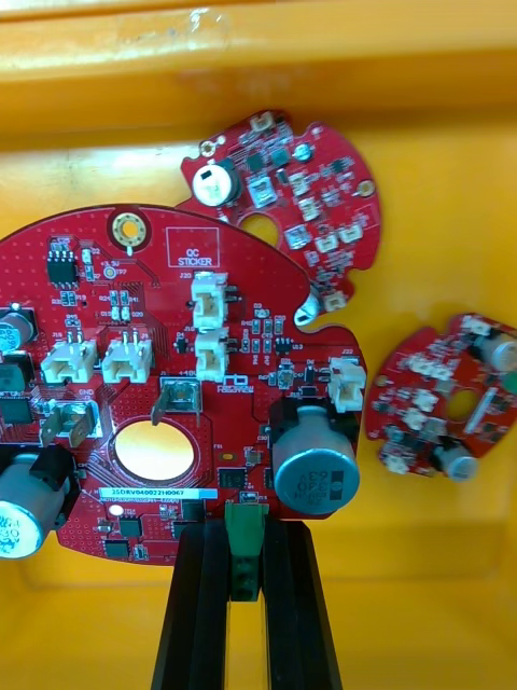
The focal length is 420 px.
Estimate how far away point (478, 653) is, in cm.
23.1
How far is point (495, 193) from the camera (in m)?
0.189
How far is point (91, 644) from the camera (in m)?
0.247
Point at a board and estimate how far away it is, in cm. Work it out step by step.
Pixel: (322, 202)
Edge pixels: (220, 133), (362, 269)
Size in the image = √((362 − 220)² + (269 − 133)²) = 197 px
Physical size ≈ 8.4 cm
Depth = focal length × physical size / size in the image = 420 × 8.4 / 197 = 17.9 cm
